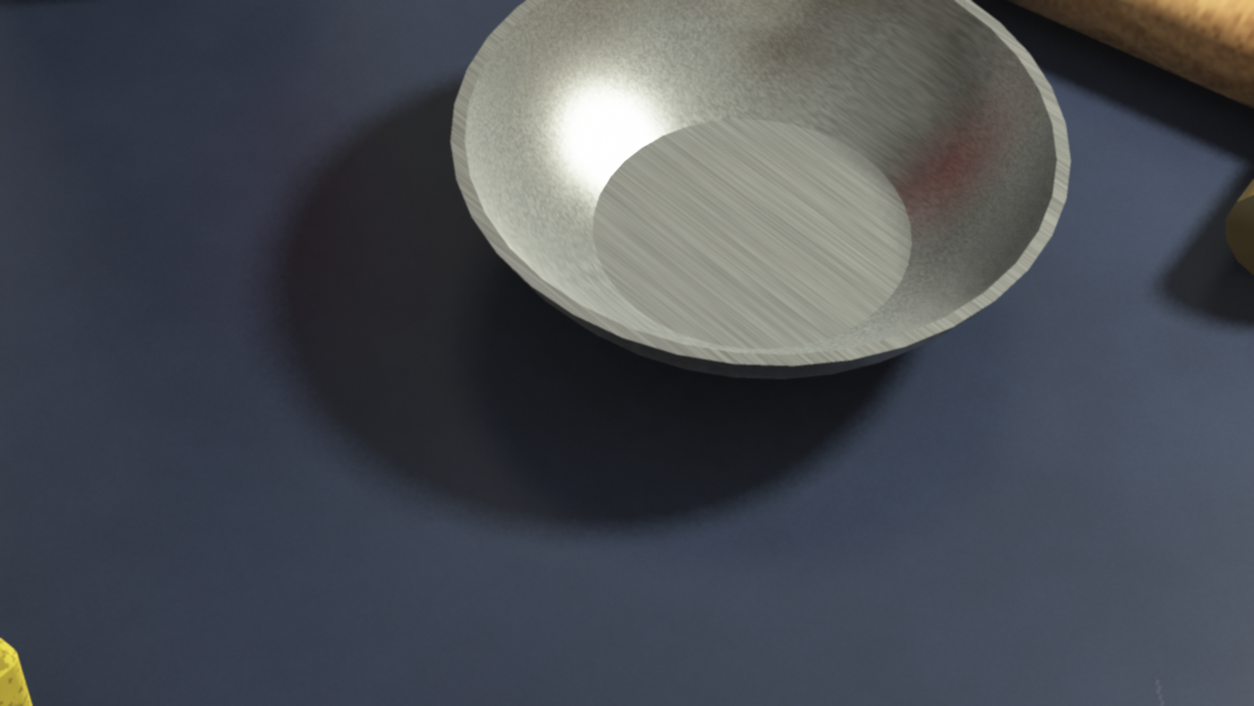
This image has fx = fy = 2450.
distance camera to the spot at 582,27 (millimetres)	568
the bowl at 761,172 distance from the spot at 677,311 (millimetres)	48
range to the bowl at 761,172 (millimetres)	568
